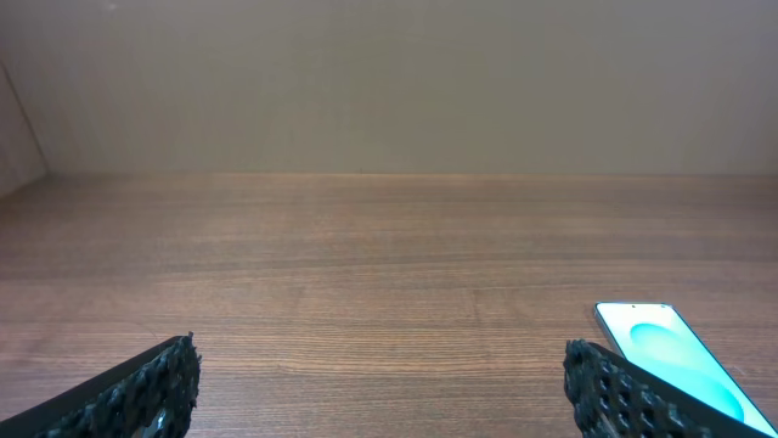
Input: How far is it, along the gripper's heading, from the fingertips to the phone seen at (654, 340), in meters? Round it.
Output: 0.17 m
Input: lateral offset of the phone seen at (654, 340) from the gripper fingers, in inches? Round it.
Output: 8 in right
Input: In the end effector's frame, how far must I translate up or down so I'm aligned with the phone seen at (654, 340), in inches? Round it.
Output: 6 in down
